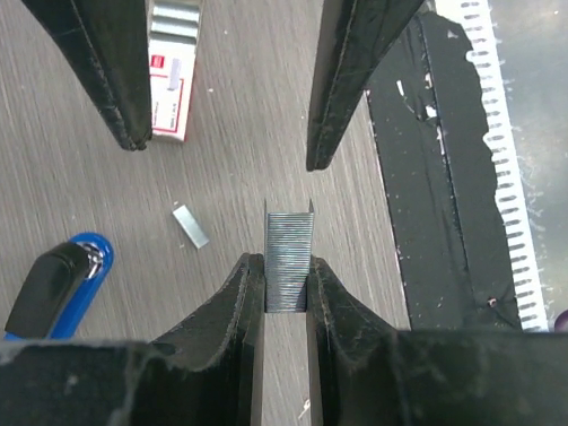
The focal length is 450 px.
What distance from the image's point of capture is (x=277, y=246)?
0.391 ft

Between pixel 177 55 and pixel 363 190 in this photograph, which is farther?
pixel 363 190

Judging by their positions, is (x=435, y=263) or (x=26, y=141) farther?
(x=435, y=263)

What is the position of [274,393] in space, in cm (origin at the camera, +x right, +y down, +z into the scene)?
(-0.7, 14.8, 36.3)

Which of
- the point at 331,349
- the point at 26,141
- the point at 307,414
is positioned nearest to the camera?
the point at 331,349

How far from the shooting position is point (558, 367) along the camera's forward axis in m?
0.032

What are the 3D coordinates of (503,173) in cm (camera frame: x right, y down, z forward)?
(19.6, -3.5, 39.0)

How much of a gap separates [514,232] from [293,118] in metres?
0.222

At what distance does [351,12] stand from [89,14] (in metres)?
0.049

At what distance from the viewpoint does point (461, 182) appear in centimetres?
38.4

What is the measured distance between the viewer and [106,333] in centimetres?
34.6

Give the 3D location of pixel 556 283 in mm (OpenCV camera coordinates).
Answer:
(248, 64, 396)

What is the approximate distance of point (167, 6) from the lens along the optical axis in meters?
0.350

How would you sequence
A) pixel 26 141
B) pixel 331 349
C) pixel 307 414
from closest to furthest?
pixel 331 349
pixel 26 141
pixel 307 414

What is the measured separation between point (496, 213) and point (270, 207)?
0.201 metres

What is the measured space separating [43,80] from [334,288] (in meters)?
0.327

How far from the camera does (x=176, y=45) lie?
13.74 inches

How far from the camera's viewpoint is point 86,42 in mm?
89

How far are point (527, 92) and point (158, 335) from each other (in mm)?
383

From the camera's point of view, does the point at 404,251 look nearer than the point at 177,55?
No

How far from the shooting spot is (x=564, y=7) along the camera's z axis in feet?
1.315

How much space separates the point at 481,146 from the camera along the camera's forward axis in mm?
387

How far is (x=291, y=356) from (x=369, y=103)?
8.74 inches
